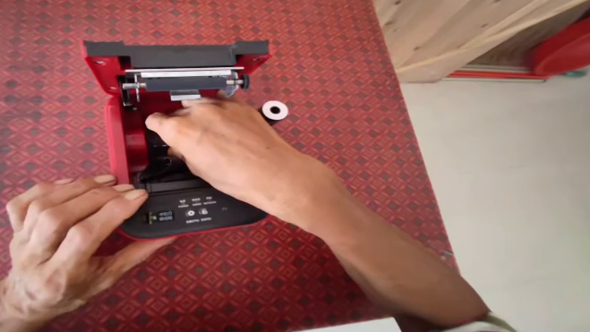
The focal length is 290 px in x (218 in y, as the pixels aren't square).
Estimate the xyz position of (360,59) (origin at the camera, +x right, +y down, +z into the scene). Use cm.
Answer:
(9.1, -20.6, 44.8)

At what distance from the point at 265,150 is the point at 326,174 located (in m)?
0.043

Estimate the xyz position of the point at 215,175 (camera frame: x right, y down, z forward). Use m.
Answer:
(-0.050, 0.008, 0.181)

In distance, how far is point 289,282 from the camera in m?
0.336

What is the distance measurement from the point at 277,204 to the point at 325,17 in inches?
16.41

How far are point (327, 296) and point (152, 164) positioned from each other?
271mm

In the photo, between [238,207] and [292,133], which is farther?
[292,133]

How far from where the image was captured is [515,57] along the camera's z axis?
1.893 meters

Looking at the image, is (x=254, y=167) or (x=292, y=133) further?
(x=292, y=133)

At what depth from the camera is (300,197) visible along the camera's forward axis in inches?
7.20

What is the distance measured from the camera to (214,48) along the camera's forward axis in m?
0.173

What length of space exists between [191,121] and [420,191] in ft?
1.161

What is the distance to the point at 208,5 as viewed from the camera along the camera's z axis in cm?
35.6

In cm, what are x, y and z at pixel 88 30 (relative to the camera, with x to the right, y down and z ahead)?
(-24.0, -21.6, 27.4)

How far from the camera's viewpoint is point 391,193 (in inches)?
16.62

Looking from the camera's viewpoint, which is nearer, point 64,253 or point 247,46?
point 64,253

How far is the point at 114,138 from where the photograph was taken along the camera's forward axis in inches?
7.76

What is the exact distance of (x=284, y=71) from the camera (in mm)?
387

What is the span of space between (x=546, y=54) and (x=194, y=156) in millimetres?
2296

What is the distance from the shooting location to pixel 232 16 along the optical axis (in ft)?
1.215

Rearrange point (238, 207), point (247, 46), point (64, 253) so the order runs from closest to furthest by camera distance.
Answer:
1. point (64, 253)
2. point (247, 46)
3. point (238, 207)

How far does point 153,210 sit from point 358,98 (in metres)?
0.344

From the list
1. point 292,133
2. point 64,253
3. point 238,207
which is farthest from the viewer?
point 292,133
